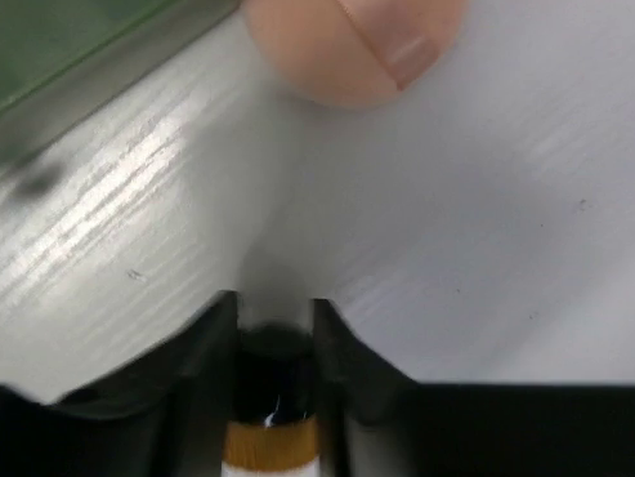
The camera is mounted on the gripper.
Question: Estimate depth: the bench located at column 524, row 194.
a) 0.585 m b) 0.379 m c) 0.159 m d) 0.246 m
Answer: c) 0.159 m

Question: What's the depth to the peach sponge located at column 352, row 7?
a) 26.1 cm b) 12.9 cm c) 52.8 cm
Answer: b) 12.9 cm

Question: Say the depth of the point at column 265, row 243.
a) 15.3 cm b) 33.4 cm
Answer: a) 15.3 cm

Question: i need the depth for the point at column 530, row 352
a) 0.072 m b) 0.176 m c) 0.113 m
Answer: b) 0.176 m

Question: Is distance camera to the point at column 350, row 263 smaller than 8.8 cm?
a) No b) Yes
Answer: a) No

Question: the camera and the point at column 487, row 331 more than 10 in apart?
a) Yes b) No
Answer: b) No

